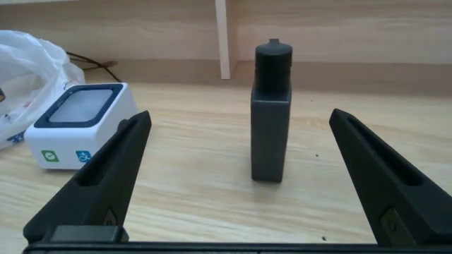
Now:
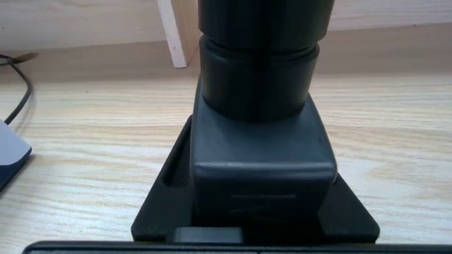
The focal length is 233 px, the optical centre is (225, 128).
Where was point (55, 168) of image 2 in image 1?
[156, 129]
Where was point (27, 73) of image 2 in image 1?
[116, 75]
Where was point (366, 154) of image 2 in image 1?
hidden
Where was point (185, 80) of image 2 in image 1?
[229, 87]
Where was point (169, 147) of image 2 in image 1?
[223, 123]
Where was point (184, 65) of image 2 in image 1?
[229, 77]
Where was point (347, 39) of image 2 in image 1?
[341, 68]
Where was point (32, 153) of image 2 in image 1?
hidden
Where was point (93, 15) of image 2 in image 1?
[163, 38]
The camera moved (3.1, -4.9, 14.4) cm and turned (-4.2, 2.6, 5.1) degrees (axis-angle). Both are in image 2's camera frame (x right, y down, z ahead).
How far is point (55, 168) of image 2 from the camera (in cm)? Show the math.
Match in image 1: (156, 129)
Lens distortion: small
Without the rotation = (156, 129) rotated by (4.2, -2.6, -5.1) degrees = (144, 119)
Disparity in x = 144 - 55 = 89 px
Pixels from centre = 144 - 225 = -81 px
Depth = (focal length * move right - pixels from centre * move ahead) / disparity = (233 * 3.1 - (-81) * 14.4) / 89 = (722.3 - (-1166.4)) / 89 = 1888.7 / 89 = 21.2 cm
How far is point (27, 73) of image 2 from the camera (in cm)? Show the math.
Match in image 1: (116, 75)
Lens distortion: small
Without the rotation = (116, 75) rotated by (4.2, -2.6, -5.1) degrees = (95, 66)
Disparity in x = 95 - 27 = 68 px
Pixels from centre = 95 - 225 = -130 px
Depth = (focal length * move right - pixels from centre * move ahead) / disparity = (233 * 3.1 - (-130) * 14.4) / 68 = (722.3 - (-1872)) / 68 = 2594.3 / 68 = 38.2 cm
